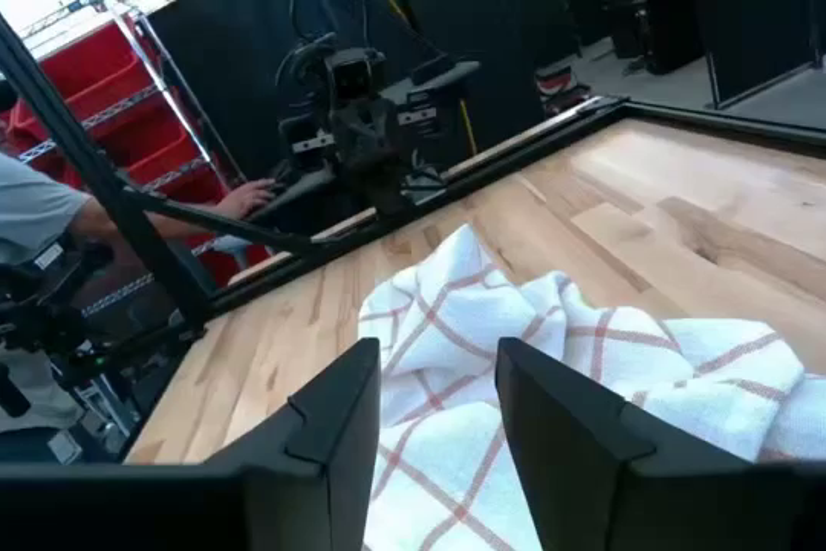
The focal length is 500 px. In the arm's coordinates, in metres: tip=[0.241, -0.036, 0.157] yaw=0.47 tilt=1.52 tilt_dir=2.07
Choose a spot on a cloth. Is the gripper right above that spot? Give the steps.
Cloth: pixel (452, 510)
Going straight down, the gripper lands: below the picture
Offset right in the picture ≈ -0.055 m
Offset up in the picture ≈ 0.119 m
Picture right, in the arm's axes = (cos(yaw), sin(yaw)) = (cos(0.47), sin(0.47)) = (0.892, 0.453)
Picture up, in the arm's axes = (-sin(yaw), cos(yaw)) = (-0.453, 0.892)
Move = offset right × picture right + offset up × picture up = -0.055 × (0.892, 0.453) + 0.119 × (-0.453, 0.892) = (-0.103, 0.081) m
Goal = tip + move = (0.241, -0.036) + (-0.103, 0.081) = (0.138, 0.045) m
Distance to move = √((-0.103)² + 0.081²) = 0.131 m
Lined up (within 0.02 m)? 0.131 ≥ 0.02, so no
